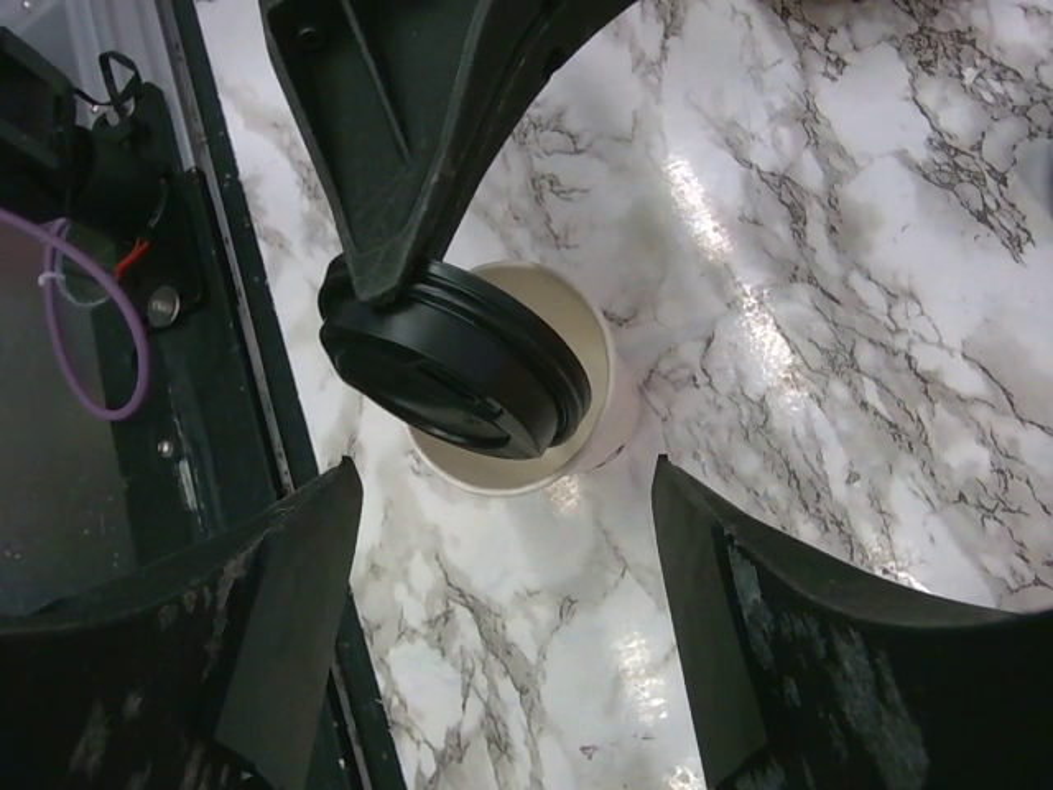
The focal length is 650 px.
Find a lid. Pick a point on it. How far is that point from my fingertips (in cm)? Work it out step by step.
Where the fingertips would meet: at (504, 483), depth ≈ 14.9 cm
Lid: at (454, 357), depth ≈ 16.0 cm
Ahead = object depth − fingertip depth = 16.0 − 14.9 = 1.1 cm
Right of the fingertips ≈ -1.3 cm
Down from the fingertips ≈ -3.0 cm
Straight-line distance = √(ahead² + right² + down²) = √(1.1² + (-1.3)² + (-3.0)²) = 3.4 cm
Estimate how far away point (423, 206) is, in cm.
15.6
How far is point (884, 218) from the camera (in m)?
0.30
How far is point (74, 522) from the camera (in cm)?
46.8
